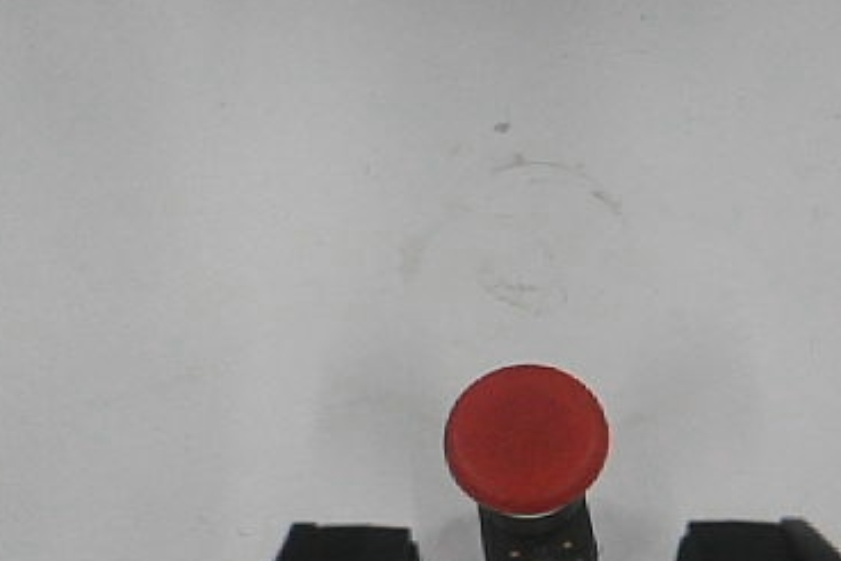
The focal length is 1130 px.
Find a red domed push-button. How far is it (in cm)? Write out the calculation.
Pixel: (527, 436)
Endpoints: (470, 496), (600, 471)
Apparent size = sqrt((600 - 470)^2 + (496 - 471)^2) = 132 px
True size: about 3.0 cm
Distance = focal length * true size / apparent size = 1130 * 3.0 / 132 = 25.7 cm
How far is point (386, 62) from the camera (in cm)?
43.9
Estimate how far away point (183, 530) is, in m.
0.332
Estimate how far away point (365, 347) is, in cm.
36.7
